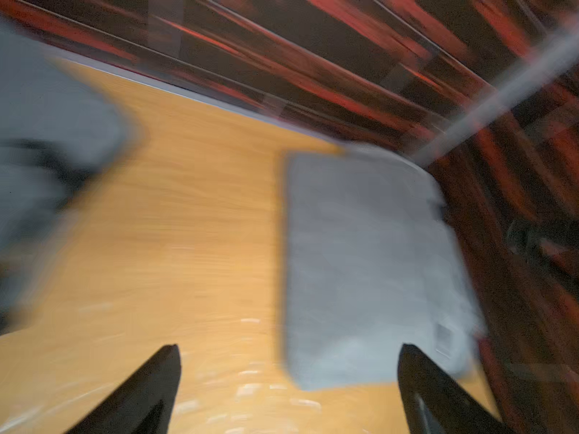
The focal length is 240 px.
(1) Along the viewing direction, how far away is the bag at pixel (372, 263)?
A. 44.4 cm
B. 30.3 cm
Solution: A.
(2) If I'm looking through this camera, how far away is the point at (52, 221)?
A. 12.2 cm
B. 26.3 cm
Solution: B.
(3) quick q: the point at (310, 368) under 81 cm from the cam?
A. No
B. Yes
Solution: B.
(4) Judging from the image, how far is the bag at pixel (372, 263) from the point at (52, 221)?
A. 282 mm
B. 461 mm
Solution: B.
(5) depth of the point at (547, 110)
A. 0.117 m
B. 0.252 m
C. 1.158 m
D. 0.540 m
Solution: D.
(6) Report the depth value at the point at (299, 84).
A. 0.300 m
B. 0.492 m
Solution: B.
